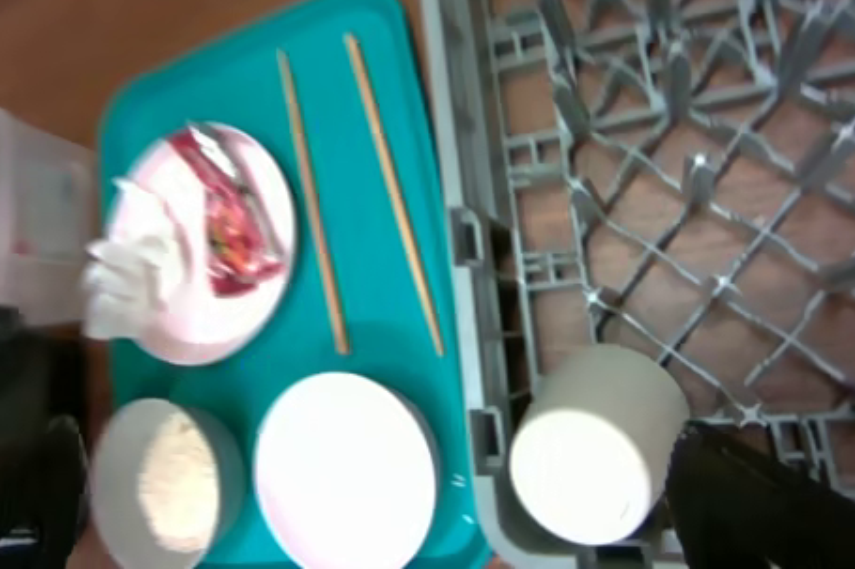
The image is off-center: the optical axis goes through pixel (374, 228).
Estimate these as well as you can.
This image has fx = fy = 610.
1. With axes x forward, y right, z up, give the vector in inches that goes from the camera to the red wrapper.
(17.7, -3.8, -1.1)
